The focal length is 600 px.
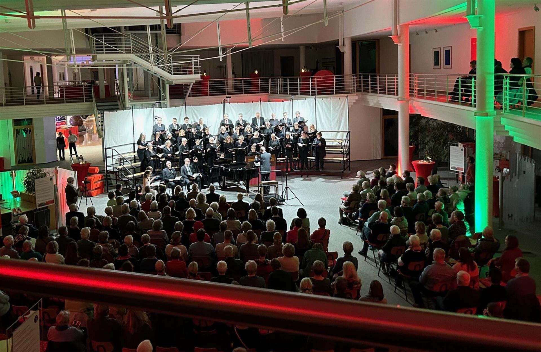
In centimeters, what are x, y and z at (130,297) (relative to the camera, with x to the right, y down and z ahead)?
(-21, 19, 92)

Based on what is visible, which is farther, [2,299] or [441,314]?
[2,299]

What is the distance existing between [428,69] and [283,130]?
6.45 m

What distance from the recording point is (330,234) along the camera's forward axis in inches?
508

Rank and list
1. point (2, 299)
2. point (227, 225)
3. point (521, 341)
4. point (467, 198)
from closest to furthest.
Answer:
point (521, 341) → point (2, 299) → point (227, 225) → point (467, 198)

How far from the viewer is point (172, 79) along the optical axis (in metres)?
22.0

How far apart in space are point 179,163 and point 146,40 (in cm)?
961

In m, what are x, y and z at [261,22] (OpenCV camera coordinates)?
(-0.42, -6.74, 26.48)

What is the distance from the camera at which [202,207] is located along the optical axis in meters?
10.9

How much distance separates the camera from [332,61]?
99.9 ft

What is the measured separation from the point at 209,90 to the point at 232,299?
2792cm

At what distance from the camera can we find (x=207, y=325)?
203 inches

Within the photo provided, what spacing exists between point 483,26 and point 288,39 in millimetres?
16143

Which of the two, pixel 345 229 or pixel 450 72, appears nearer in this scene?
pixel 345 229

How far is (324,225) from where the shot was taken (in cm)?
947

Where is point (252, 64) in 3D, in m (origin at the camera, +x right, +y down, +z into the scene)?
(-0.96, -6.07, 32.78)

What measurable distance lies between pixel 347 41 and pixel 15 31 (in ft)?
40.3

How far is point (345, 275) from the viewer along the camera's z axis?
6766mm

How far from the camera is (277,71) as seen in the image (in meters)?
32.7

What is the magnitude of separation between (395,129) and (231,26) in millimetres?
8469

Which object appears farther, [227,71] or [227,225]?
[227,71]

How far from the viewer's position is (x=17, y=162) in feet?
82.7

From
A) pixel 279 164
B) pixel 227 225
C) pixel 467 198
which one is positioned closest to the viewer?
pixel 227 225
